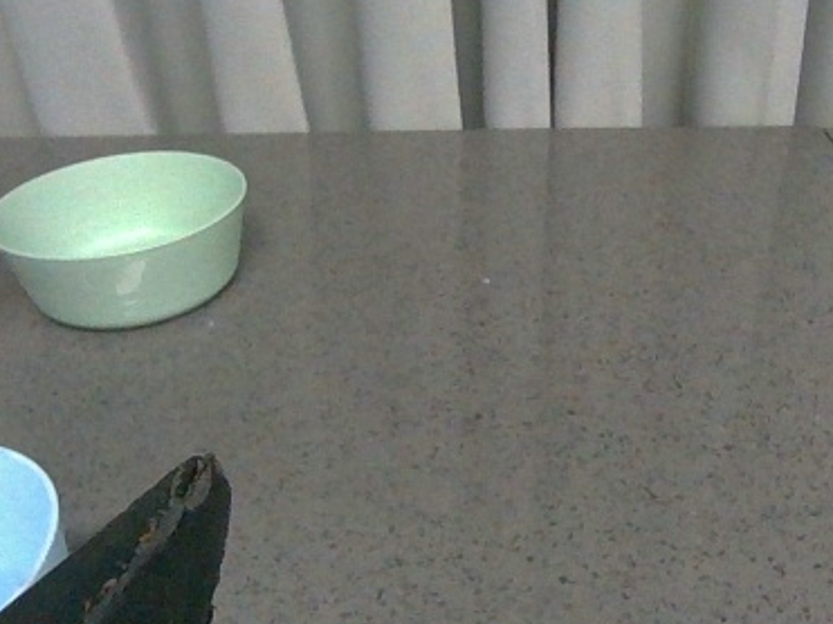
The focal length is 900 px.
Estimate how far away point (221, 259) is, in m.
0.423
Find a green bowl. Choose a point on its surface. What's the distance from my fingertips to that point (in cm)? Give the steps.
Where the fingertips would meet: at (561, 473), depth ≈ 10.0 cm
Green bowl: at (142, 261), depth ≈ 38.4 cm
Forward = object depth - fingertip depth = 38.4 - 10.0 = 28.4 cm
Right of the fingertips ≈ -15.8 cm
Down from the fingertips ≈ -2.8 cm
Distance = sqrt(forward^2 + right^2 + down^2) = sqrt(28.4^2 + (-15.8)^2 + (-2.8)^2) = 32.6 cm
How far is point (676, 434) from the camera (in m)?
0.344
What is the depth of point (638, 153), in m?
0.596
